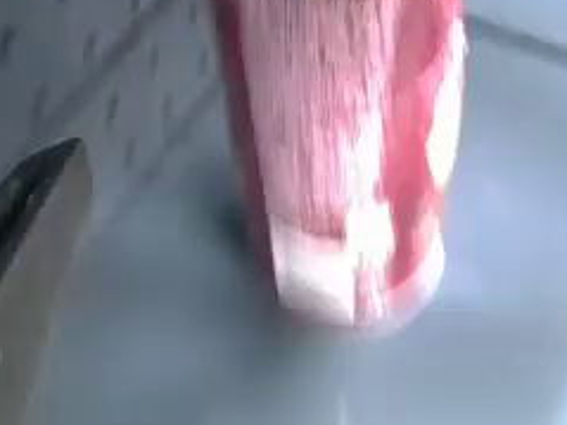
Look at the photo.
Query: closer one? the point at (126, 312) / the point at (209, 134)
Result: the point at (126, 312)
Query: Depth of the point at (366, 250) from the viewer? Roughly is fine. Don't use digits.
Result: twenty-one centimetres
Query: What's the depth of the point at (103, 354) in this frame? Roughly is fine. Don't use digits.
Result: twenty-five centimetres
Query: What's the straight distance from the point at (103, 354) over to the point at (366, 250)? Roughly is fine. Don't use digits.
Result: nine centimetres
